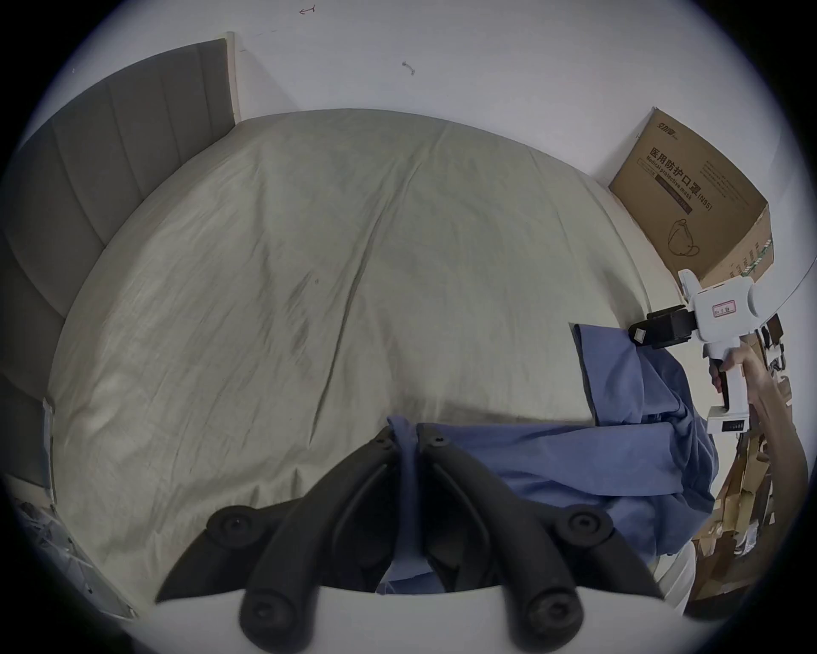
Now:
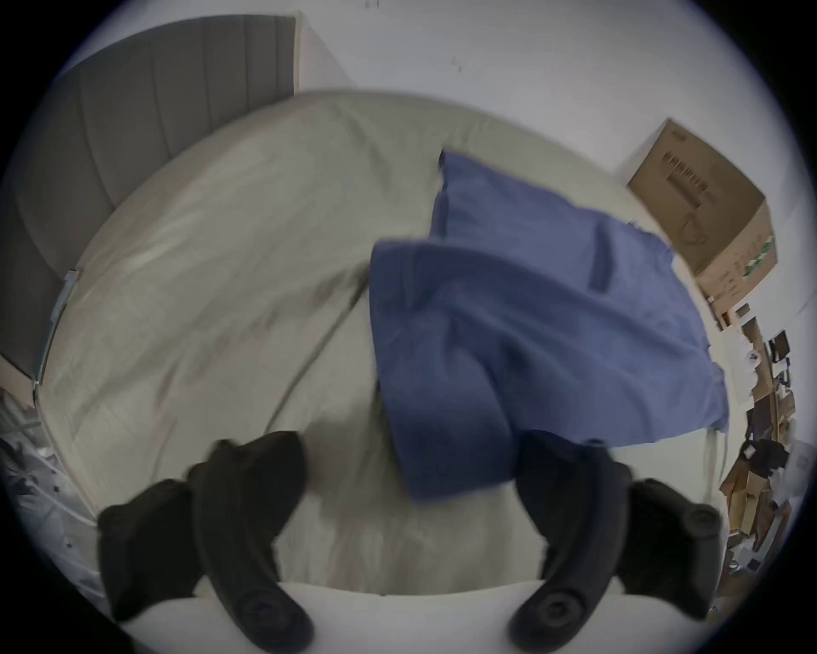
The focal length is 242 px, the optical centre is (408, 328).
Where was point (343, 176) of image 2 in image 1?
[222, 356]
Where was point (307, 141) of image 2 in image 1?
[201, 267]
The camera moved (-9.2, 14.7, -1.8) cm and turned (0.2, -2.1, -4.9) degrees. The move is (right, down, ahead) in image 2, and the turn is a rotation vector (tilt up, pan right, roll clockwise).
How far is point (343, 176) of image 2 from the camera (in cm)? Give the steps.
In image 1: (222, 356)
Lens distortion: too large to triangulate
Estimated depth ≈ 18.6 cm
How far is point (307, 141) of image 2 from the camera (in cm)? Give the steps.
In image 1: (201, 267)
Lens distortion: too large to triangulate
Estimated depth ≈ 22.7 cm
